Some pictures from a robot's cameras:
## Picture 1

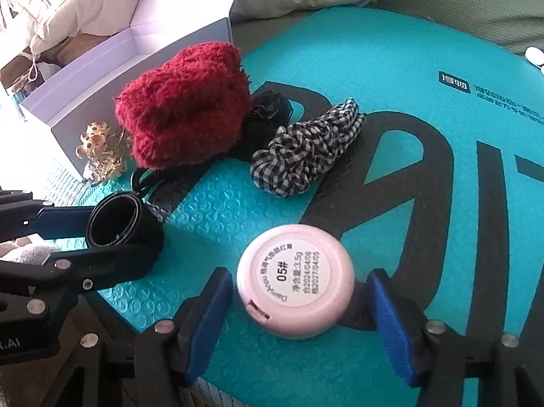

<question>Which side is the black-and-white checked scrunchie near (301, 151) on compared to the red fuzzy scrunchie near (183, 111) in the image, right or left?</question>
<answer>Right</answer>
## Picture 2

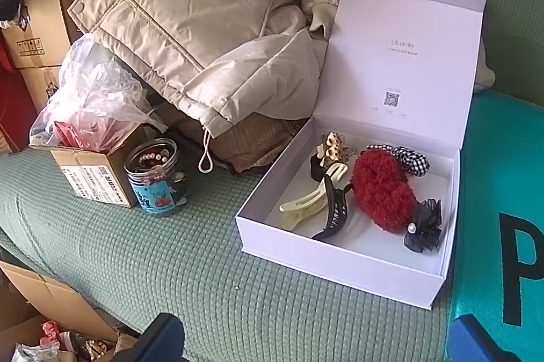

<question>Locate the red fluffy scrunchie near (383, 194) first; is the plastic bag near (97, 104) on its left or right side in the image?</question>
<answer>Left</answer>
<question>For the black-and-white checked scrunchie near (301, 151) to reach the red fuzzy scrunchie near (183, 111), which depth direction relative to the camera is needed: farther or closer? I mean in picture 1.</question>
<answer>Closer</answer>
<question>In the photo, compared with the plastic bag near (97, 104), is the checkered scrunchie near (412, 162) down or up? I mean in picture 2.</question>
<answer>Down</answer>
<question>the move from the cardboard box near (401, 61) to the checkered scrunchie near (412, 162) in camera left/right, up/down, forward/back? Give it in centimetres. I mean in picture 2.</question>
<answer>0.2 centimetres to the right, then 15.4 centimetres down, then 1.9 centimetres back</answer>
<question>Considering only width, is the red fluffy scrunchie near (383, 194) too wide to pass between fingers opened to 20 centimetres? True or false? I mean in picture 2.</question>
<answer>False</answer>
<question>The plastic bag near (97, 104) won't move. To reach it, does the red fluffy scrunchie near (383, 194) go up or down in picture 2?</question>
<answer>Up</answer>
